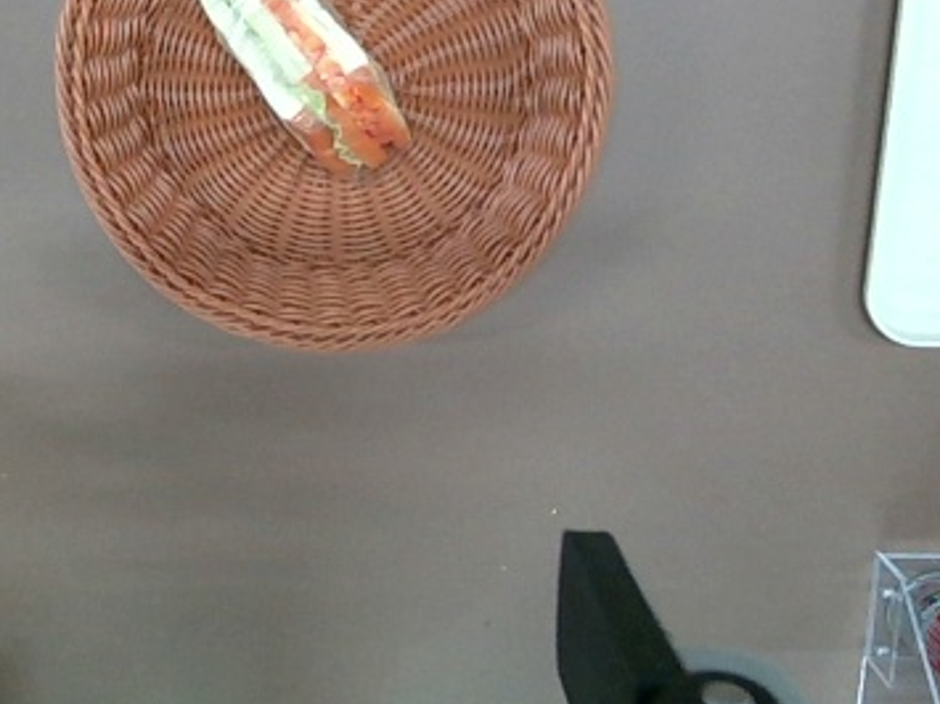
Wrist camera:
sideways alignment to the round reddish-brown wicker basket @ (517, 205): right: 4.5 inches
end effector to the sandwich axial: 13.1 inches
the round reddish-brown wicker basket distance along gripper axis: 16.3 inches
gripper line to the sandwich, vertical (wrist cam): up: 3.1 inches
